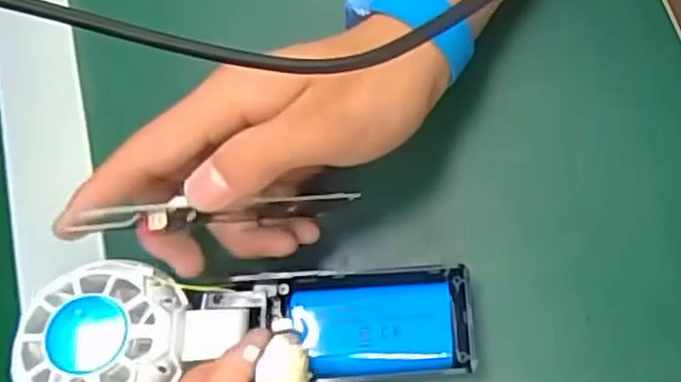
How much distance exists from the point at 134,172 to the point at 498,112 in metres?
0.15

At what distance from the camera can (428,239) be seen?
0.33 m

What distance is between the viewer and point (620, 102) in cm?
30.8

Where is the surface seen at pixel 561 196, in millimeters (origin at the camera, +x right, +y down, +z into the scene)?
(104, 3, 319)

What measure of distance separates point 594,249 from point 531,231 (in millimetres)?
30

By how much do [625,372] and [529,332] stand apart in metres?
0.04

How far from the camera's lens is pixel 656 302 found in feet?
1.01

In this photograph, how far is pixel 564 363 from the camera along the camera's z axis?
0.31 m

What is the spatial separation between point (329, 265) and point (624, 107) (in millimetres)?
154

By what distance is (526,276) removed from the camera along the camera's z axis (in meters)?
0.32

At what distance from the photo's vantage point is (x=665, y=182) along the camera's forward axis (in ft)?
1.02

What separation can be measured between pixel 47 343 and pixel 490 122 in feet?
0.64

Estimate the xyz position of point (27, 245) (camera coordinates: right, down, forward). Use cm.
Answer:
(-14.1, 2.3, 36.6)

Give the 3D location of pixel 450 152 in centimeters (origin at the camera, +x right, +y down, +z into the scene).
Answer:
(5.3, -1.8, 32.5)

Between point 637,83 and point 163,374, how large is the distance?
232 millimetres

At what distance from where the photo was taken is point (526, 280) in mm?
322

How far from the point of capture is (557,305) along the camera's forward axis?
1.039 feet

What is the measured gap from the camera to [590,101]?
0.31m
